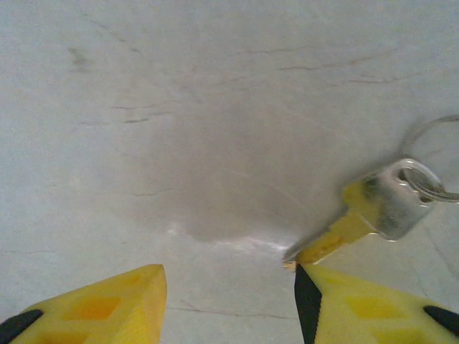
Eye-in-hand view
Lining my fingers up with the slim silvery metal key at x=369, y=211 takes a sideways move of 0.04 metres to the right.
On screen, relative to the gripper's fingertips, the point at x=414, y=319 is lower.
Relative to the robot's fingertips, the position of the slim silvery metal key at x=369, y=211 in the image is higher.
